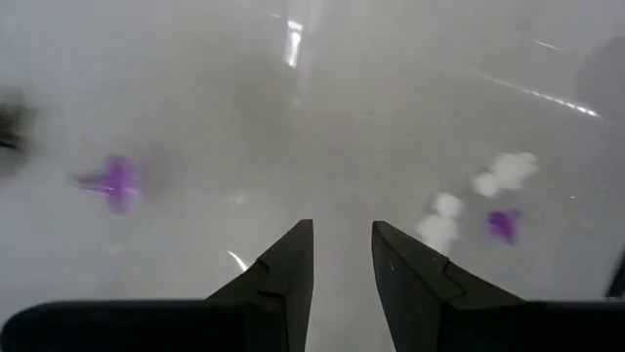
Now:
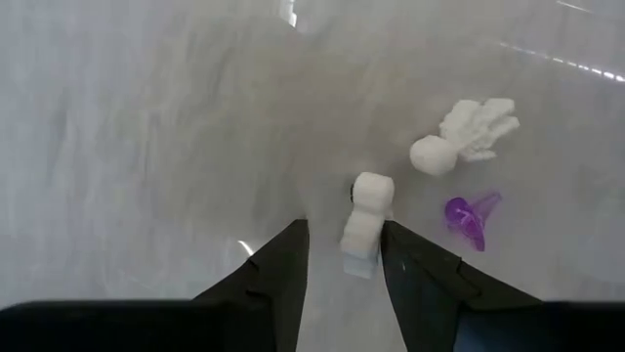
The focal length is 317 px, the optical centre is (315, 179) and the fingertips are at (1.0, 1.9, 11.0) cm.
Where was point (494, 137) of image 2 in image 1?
[519, 176]
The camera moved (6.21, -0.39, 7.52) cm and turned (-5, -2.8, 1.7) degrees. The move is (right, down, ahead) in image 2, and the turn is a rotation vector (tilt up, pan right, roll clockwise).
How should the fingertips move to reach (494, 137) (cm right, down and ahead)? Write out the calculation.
Same point in image 1: (519, 176)
Lens distortion: too large to triangulate
Depth: about 10.0 cm
Right of the camera = (x - centre x) * depth / focal length = (494 - 315) * 10.0 / 317 = 5.6 cm
Down from the camera = (y - centre y) * depth / focal length = (137 - 179) * 10.0 / 317 = -1.3 cm
Offset = (right, down, depth) - fingertips = (5.6, -1.3, 10.0) - (1.0, 1.9, 11.0) = (4.6, -3.2, -1.0) cm
If I closed now, would that point be between the fingertips? no
